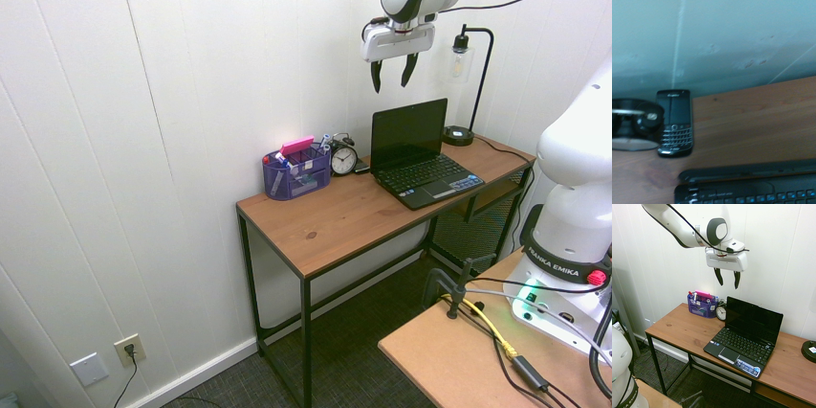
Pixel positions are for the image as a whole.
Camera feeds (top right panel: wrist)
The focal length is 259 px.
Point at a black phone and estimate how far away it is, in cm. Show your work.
Location: (674, 121)
Endpoints: (673, 89), (676, 154)
Size in pixels = sqrt((676 - 673)^2 + (154 - 89)^2) = 65 px
True size: about 11.0 cm
Depth = focal length * true size / size in pixels = 259 * 11.0 / 65 = 43.8 cm
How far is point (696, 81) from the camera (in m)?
0.473
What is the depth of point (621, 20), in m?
0.268
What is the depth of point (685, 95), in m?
0.447
